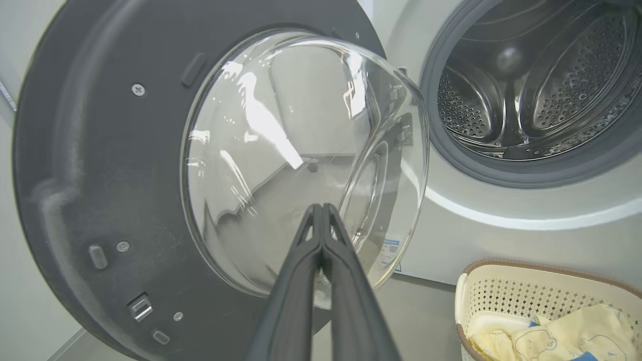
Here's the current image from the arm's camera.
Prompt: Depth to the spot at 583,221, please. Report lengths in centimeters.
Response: Roughly 39.1 centimeters.

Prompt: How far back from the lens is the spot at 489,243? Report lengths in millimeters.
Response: Roughly 483 millimeters.

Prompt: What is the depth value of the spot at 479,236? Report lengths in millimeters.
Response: Roughly 486 millimeters.

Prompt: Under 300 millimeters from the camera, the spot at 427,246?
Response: No.

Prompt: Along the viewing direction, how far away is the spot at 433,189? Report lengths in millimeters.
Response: Roughly 497 millimeters.

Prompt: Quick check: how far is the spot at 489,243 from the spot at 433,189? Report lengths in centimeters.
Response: Roughly 15.1 centimeters.

